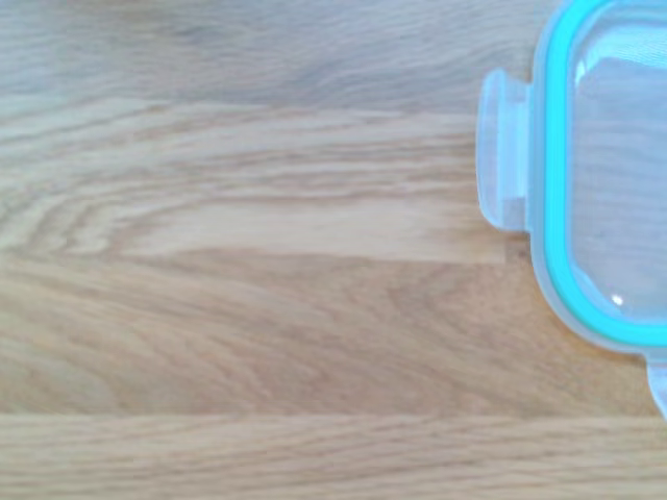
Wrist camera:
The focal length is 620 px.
Operator: How far is the lid at (593, 189) from the point at (138, 441) in centimetres?
Robot: 17.6
Operator: Determine whether the point at (232, 390) is positioned at a distance of less than 50 cm from the camera. (yes/no)
Robot: yes
Operator: How far back from the lens is the lid at (593, 189) in centimetres?
Robot: 22.1
Operator: How far from the camera would you say the point at (137, 215) is in centimetres?
Robot: 20.8
Operator: Roughly how far is the point at (18, 30) from the point at (232, 390) in the actual scene in centimetres?
Robot: 13.8
